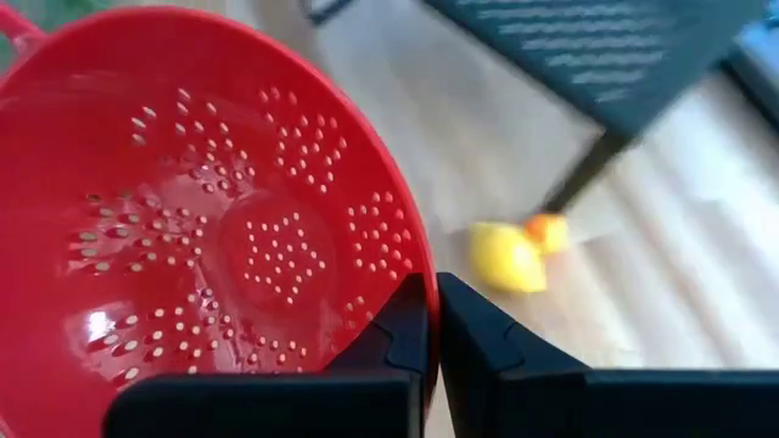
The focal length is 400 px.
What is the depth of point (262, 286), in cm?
14.7
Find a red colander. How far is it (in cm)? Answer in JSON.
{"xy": [212, 247], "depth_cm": 14.8}
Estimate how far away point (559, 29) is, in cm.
21.2
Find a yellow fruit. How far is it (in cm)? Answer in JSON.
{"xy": [506, 260], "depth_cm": 27.0}
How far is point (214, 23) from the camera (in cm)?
9.6
